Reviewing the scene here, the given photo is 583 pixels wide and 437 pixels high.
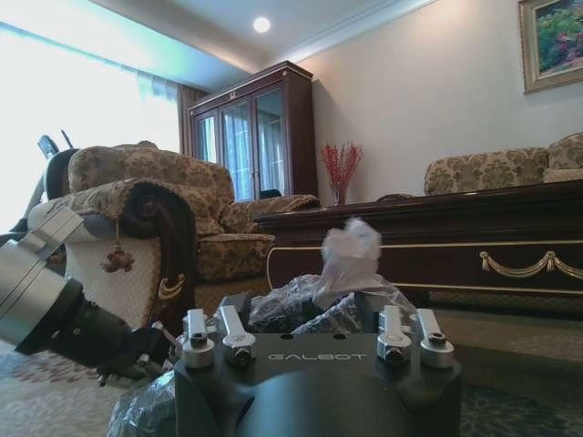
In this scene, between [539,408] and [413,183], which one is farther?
[413,183]

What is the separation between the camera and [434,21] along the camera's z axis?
2.909m

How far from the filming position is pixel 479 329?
1552 millimetres

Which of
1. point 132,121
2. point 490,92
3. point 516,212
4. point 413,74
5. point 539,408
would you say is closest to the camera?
point 516,212

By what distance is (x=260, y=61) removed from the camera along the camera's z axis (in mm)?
4142

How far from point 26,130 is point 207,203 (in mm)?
2223

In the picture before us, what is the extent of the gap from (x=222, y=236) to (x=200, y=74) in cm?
309.7

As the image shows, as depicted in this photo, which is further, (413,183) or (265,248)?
(413,183)

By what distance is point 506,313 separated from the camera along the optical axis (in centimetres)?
177.7

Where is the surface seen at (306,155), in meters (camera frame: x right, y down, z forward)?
(0.192, -0.656, 3.526)

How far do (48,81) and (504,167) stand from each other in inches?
152.30

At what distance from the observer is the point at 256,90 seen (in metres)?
3.615

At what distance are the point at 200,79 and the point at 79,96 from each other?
1335 mm

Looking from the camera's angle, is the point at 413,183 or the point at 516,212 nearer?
the point at 516,212

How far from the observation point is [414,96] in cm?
301.1

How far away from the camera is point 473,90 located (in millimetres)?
2713

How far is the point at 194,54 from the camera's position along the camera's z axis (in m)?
3.571

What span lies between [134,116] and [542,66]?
374.7cm

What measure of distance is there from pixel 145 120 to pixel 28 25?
128.1 cm

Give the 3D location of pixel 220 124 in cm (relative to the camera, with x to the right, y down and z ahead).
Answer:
(-74.7, -110.1, 402.3)

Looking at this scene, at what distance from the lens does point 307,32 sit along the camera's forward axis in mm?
3675

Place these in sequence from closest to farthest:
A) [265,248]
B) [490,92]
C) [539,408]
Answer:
1. [539,408]
2. [265,248]
3. [490,92]

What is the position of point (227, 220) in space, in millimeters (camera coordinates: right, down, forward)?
(-368, -5, 2202)
